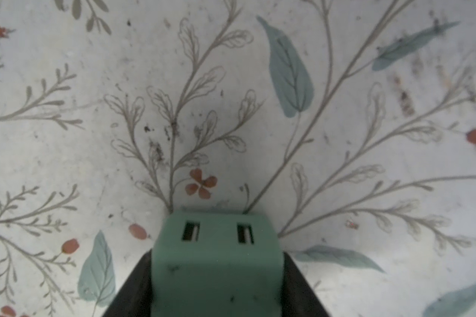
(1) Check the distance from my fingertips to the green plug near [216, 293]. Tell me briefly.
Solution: Estimated at 20 mm.
